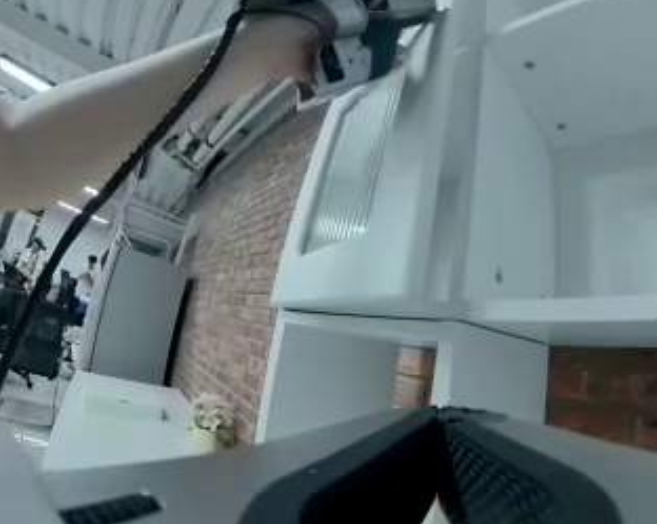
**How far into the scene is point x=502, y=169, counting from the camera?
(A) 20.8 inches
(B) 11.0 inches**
(B)

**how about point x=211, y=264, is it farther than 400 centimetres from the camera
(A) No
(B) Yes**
(A)

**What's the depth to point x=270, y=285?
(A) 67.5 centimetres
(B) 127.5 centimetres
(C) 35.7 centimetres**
(B)

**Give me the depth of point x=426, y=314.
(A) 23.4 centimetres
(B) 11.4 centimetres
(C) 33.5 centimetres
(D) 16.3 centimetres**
(A)

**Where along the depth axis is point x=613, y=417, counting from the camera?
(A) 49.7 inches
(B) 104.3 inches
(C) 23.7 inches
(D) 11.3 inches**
(D)

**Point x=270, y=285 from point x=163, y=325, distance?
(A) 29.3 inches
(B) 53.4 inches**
(B)

